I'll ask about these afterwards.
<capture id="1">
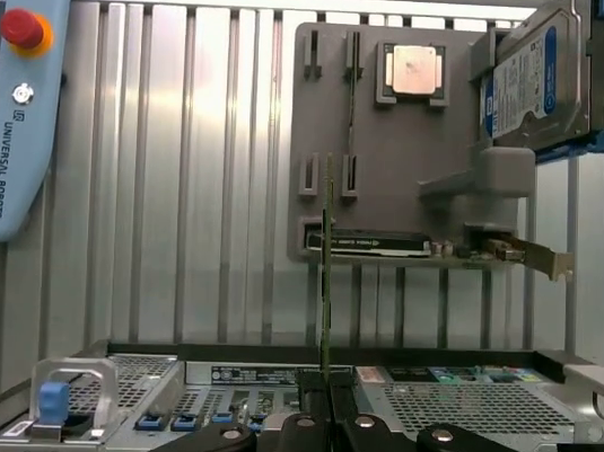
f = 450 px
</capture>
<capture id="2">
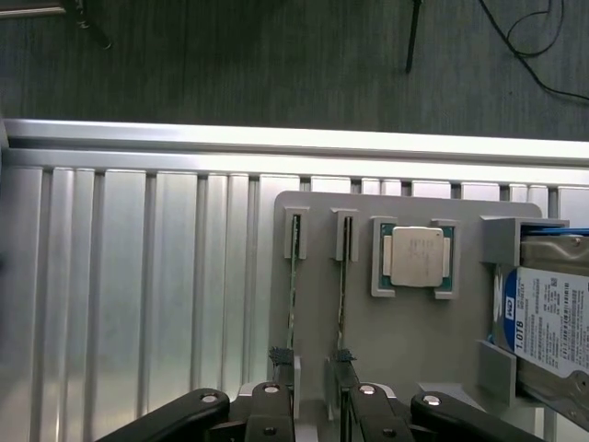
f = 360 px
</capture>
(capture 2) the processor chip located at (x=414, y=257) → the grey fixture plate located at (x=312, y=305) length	8 cm
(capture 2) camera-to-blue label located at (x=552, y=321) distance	21 cm
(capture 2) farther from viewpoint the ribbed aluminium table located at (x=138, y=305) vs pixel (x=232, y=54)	pixel (x=232, y=54)
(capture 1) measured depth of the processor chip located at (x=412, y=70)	39 cm
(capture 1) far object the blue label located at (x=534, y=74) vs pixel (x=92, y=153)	pixel (x=92, y=153)
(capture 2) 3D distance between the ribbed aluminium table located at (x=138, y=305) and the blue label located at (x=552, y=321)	28 cm
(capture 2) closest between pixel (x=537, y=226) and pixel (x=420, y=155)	pixel (x=537, y=226)
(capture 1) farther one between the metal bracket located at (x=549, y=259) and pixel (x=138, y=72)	pixel (x=138, y=72)
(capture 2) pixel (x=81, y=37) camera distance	111 cm
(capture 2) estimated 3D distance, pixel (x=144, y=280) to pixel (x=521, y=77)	135 cm
